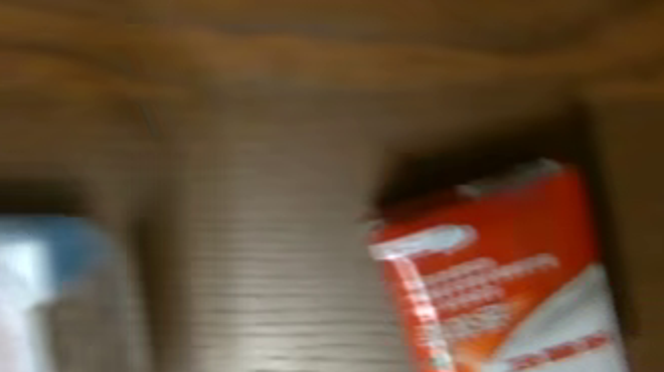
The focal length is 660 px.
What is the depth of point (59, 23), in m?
0.225
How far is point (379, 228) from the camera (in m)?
0.210
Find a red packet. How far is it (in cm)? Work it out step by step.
Position in the image: (485, 250)
Edges: (404, 329), (606, 275)
Size in the image = √((606 − 404)² + (329 − 275)²) = 209 px
Real size ≈ 6.8 cm
Depth = focal length × real size ÷ size in the image = 660 × 6.8 ÷ 209 = 21.5 cm
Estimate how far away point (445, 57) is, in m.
0.223
